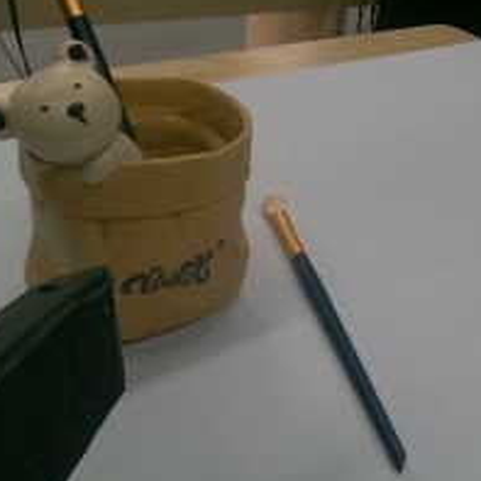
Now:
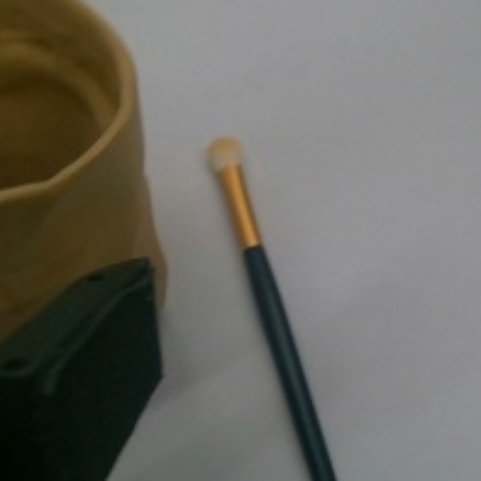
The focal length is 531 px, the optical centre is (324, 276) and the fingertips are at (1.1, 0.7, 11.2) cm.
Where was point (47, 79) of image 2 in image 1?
[185, 136]
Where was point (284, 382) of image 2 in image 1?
[329, 334]
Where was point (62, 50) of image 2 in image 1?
[198, 116]
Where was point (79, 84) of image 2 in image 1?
[205, 135]
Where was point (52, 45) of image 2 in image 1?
[193, 114]
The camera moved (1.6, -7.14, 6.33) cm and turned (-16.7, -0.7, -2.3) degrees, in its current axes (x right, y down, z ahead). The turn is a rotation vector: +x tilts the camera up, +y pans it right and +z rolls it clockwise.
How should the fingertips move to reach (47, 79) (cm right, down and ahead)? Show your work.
Same point in image 1: (185, 136)
Lens distortion: small
With the camera's turn undone = (185, 136) rotated by (16.7, 0.7, 2.3) degrees = (184, -55)
Disparity in x = 184 - 47 = 137 px
Pixels from centre = 184 - 324 = -140 px
Depth = (focal length × move right - pixels from centre × move ahead) / disparity = (531 × 1.6 - (-140) × 6.33) / 137 = (849.6 - (-886.2)) / 137 = 1735.8 / 137 = 12.7 cm
Right of the camera = (x - centre x) × depth / focal length = (47 - 324) × 12.7 / 531 = -6.6 cm
Down from the camera = (y - centre y) × depth / focal length = (79 - 276) × 12.7 / 531 = -4.7 cm
Offset = (right, down, depth) - fingertips = (-6.6, -4.7, 12.7) - (1.1, 0.7, 11.2) = (-7.7, -5.4, 1.5) cm
Between the fingers? no
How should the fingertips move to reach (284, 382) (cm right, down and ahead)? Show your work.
Same point in image 1: (329, 334)
Lens distortion: small
With the camera's turn undone = (329, 334) rotated by (16.7, 0.7, 2.3) degrees = (336, 178)
Disparity in y = 178 - 382 = -204 px
Pixels from centre = 178 - 276 = -98 px
Depth = (focal length × move down - pixels from centre × move ahead) / disparity = (531 × (-7.14) - (-98) × 6.33) / (-204) = (-3791.34 - (-620.34)) / (-204) = -3171 / (-204) = 15.5 cm
Right of the camera = (x - centre x) × depth / focal length = (284 - 324) × 15.5 / 531 = -1.2 cm
Down from the camera = (y - centre y) × depth / focal length = (382 - 276) × 15.5 / 531 = 3.1 cm
Offset = (right, down, depth) - fingertips = (-1.2, 3.1, 15.5) - (1.1, 0.7, 11.2) = (-2.3, 2.4, 4.3) cm
Between the fingers? no
